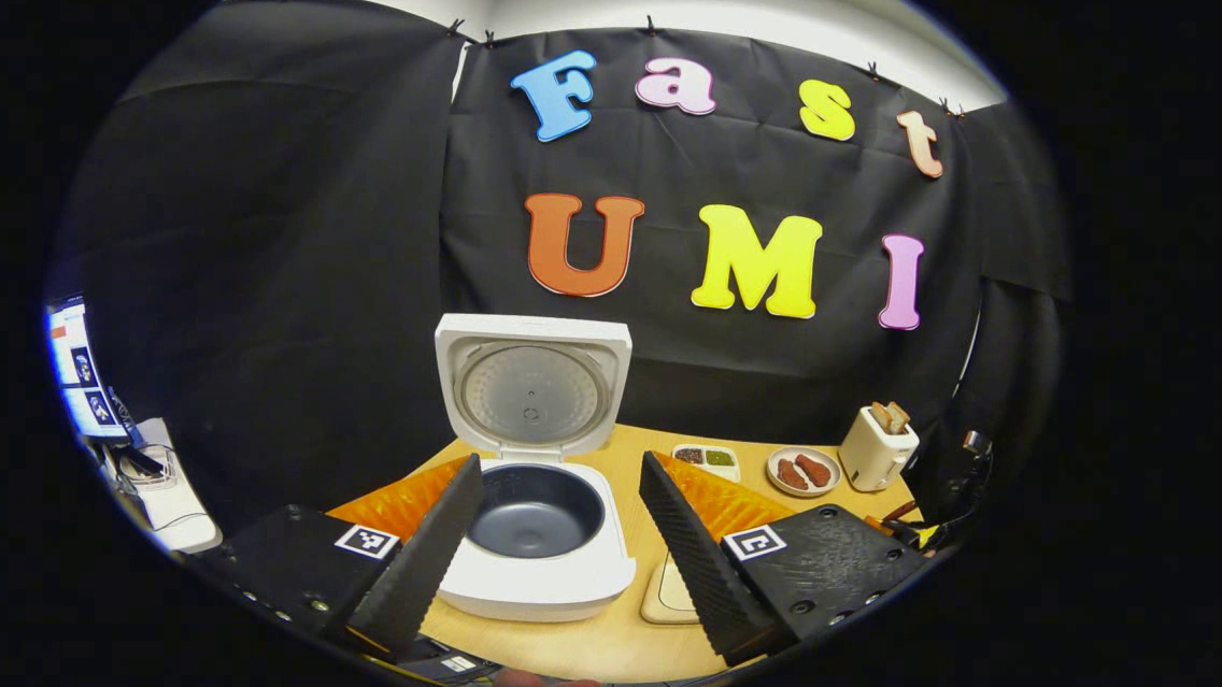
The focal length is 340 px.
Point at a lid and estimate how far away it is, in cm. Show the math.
Location: (530, 368)
Opposite edges: (441, 384), (621, 393)
Span in the image = sqrt((621 - 441)^2 + (393 - 384)^2) = 180 px
Physical span ≈ 23.9 cm
Distance from the camera = focal length * physical span / span in the image = 340 * 23.9 / 180 = 45.1 cm
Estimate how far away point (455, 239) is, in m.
0.978
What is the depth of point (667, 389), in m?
0.892
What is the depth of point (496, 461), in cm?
48.5
